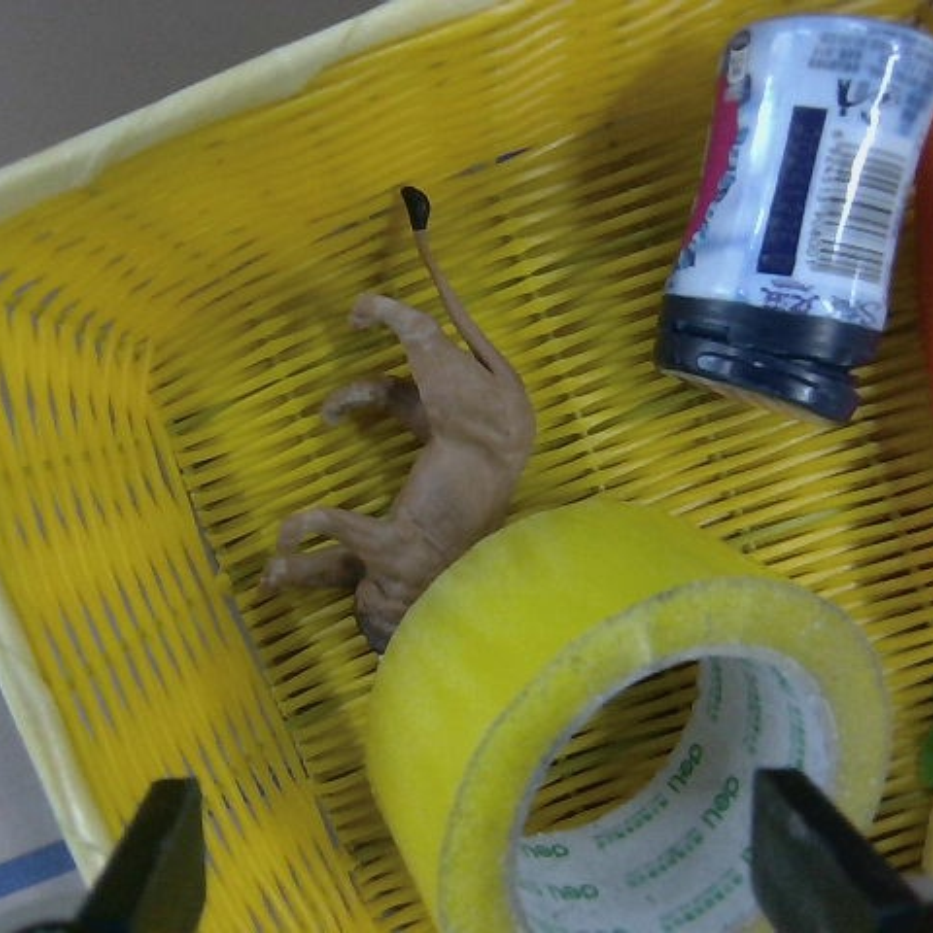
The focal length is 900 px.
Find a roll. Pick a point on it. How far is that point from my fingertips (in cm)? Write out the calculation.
Where the fingertips would meet: pixel (473, 798), depth: about 16.0 cm
Roll: pixel (597, 593), depth: about 17.6 cm
Forward = object depth - fingertip depth = 17.6 - 16.0 = 1.6 cm
Right of the fingertips: about 2.6 cm
Down from the fingertips: about -3.4 cm
Distance = sqrt(forward^2 + right^2 + down^2) = sqrt(1.6^2 + 2.6^2 + (-3.4)^2) = 4.6 cm
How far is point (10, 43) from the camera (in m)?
0.231
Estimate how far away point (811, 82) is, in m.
0.186
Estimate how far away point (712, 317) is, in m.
0.200
